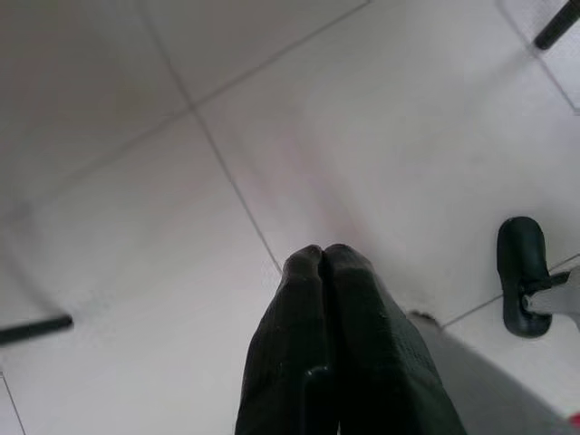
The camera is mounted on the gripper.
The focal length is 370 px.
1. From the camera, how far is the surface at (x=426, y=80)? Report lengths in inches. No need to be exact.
roughly 24 in
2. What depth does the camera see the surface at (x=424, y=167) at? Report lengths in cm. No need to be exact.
roughly 61 cm
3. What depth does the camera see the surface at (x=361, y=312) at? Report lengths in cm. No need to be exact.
roughly 7 cm
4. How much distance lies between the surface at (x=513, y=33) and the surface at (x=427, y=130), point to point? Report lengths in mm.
roughly 219 mm
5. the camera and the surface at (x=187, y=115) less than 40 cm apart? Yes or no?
no
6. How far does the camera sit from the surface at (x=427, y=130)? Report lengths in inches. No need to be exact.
roughly 24 in
